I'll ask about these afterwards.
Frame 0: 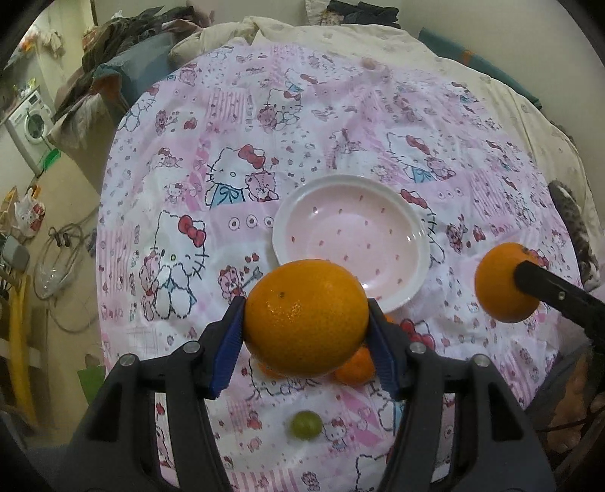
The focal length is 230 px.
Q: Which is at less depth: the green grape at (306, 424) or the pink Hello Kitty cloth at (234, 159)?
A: the green grape
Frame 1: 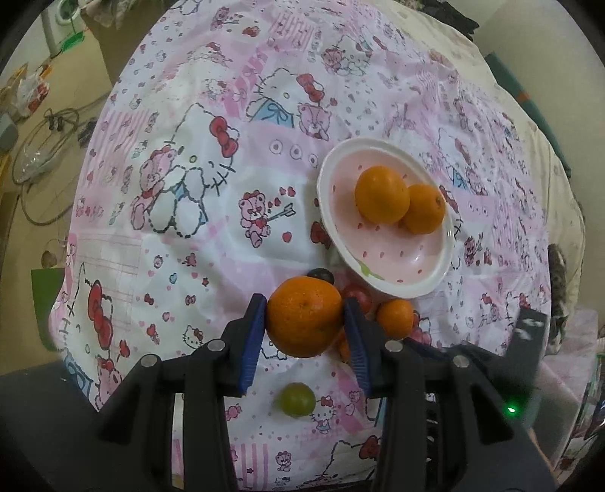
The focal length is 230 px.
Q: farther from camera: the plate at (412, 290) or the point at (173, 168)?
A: the plate at (412, 290)
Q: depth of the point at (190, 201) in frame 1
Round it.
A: roughly 0.17 metres
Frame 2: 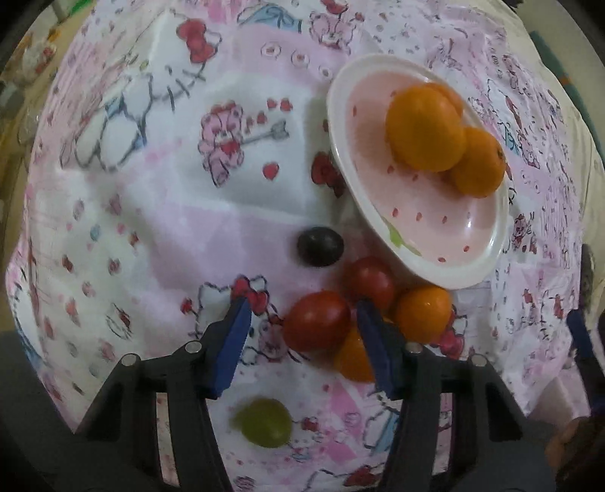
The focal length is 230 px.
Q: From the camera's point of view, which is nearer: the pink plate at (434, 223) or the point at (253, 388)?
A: the point at (253, 388)
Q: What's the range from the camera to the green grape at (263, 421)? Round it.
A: roughly 0.10 metres
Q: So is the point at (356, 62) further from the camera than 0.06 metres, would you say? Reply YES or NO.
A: YES
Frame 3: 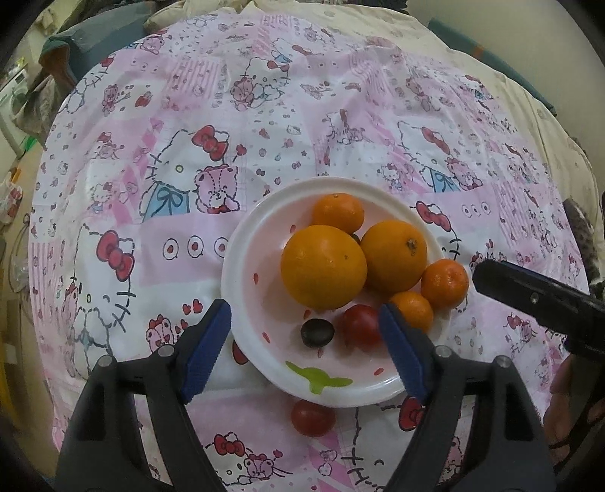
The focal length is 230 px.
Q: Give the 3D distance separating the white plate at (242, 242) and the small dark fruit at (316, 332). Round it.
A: roughly 0.09 metres
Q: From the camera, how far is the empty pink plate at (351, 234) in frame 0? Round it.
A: roughly 0.31 metres
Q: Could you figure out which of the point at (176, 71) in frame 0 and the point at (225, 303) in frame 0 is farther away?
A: the point at (176, 71) in frame 0
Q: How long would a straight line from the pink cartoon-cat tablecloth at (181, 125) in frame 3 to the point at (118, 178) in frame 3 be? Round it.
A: roughly 0.11 metres
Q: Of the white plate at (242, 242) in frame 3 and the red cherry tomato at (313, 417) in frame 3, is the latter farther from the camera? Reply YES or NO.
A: NO
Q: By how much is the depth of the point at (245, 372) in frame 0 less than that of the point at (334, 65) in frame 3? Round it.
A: 0.12 metres
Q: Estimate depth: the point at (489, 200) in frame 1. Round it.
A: roughly 0.33 metres
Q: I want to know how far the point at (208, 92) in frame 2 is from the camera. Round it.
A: roughly 0.11 metres
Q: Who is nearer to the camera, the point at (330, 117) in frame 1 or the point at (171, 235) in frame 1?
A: the point at (171, 235) in frame 1
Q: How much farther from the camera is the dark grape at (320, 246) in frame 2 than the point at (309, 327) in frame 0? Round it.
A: 0.03 metres
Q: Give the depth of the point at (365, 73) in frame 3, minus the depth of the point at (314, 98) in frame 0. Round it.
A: -0.11 metres
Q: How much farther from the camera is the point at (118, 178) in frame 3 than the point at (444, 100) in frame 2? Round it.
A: 0.06 metres
